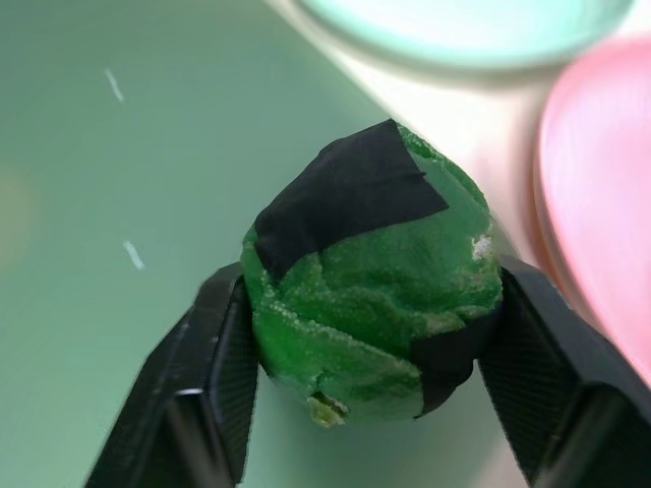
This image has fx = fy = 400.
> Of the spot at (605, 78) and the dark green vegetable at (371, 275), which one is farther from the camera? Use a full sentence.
Ranking the dark green vegetable at (371, 275) and the spot at (605, 78) by depth, the farther comes out as the spot at (605, 78).
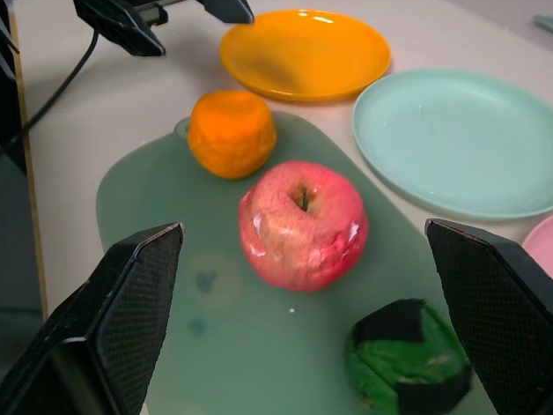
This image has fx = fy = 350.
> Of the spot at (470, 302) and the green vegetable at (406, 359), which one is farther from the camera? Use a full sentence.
Ranking the green vegetable at (406, 359) and the spot at (470, 302) by depth, the farther comes out as the green vegetable at (406, 359).
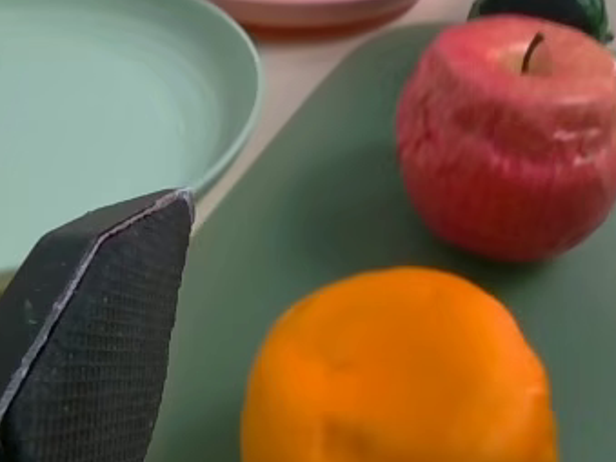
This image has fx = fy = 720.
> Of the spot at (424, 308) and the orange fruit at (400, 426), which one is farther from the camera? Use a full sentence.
Ranking the orange fruit at (400, 426) and the spot at (424, 308) by depth, the farther comes out as the spot at (424, 308).
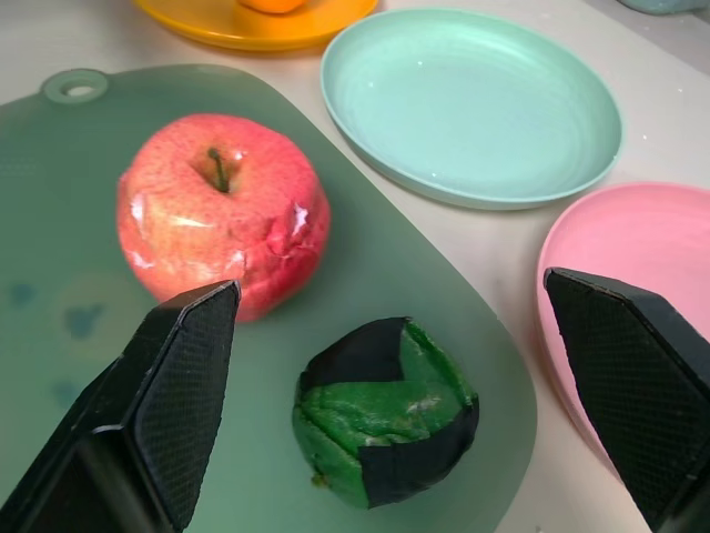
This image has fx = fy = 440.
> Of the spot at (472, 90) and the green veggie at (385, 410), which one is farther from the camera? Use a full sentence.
Ranking the green veggie at (385, 410) and the spot at (472, 90) by depth, the farther comes out as the spot at (472, 90).
